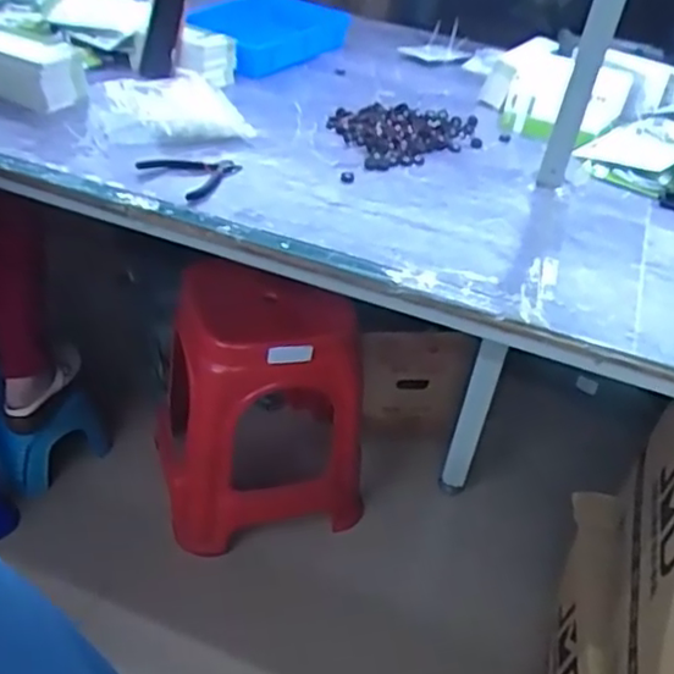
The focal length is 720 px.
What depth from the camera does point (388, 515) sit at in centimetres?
156.0

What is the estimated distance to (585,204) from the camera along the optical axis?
3.792ft

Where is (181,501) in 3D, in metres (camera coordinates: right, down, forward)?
(-0.309, 0.327, 1.419)

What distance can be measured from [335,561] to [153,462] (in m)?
0.437

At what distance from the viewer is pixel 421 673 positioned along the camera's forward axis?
49.86 inches

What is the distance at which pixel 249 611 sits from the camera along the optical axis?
51.06 inches

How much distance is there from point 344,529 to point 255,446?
42.1cm

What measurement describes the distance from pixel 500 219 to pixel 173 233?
48.1cm

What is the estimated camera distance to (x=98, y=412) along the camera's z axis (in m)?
1.611

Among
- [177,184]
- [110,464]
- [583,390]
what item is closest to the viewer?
[177,184]

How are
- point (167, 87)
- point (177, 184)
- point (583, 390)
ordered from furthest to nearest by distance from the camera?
point (583, 390) > point (167, 87) > point (177, 184)

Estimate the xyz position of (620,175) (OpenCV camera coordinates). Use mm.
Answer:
(492, -280, 1264)

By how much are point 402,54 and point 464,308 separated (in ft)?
3.370

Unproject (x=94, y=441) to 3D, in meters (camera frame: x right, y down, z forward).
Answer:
(-0.521, 0.225, 1.538)

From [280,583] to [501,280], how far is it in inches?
28.90

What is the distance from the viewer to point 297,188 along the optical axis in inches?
44.12

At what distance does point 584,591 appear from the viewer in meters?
1.097

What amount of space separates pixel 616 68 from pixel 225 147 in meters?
0.763

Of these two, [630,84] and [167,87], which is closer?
[167,87]

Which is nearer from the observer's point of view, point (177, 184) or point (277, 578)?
point (177, 184)

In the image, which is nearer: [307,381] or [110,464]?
[307,381]

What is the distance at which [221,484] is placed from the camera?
1387 mm

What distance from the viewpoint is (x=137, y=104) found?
1.208 meters
